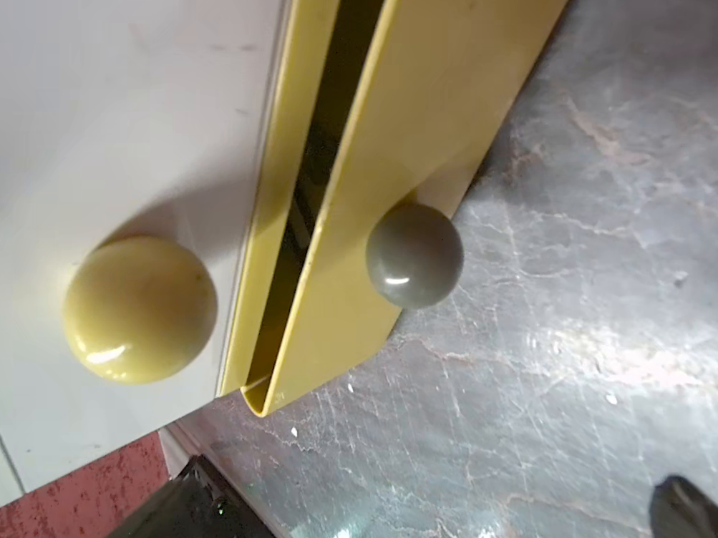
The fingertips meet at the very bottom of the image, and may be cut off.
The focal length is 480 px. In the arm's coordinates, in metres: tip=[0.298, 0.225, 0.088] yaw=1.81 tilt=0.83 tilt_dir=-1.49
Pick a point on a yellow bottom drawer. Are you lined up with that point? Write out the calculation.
Yellow bottom drawer: pixel (452, 59)
Where the gripper would land if lowered straight down: (610, 352)
Offset right in the picture: about -0.027 m
Offset up in the picture: about 0.076 m
Picture right, in the arm's axes = (cos(yaw), sin(yaw)) = (cos(1.81), sin(1.81)) = (-0.237, 0.972)
Picture up, in the arm's axes = (-sin(yaw), cos(yaw)) = (-0.972, -0.237)
Move = offset right * picture right + offset up * picture up = -0.027 * (-0.237, 0.972) + 0.076 * (-0.972, -0.237) = (-0.067, -0.044) m
New position = tip + move = (0.298, 0.225) + (-0.067, -0.044) = (0.231, 0.181) m
Distance to move = sqrt((-0.067)^2 + (-0.044)^2) = 0.080 m
Lined up (within 0.02 m)? 0.080 >= 0.02, so no
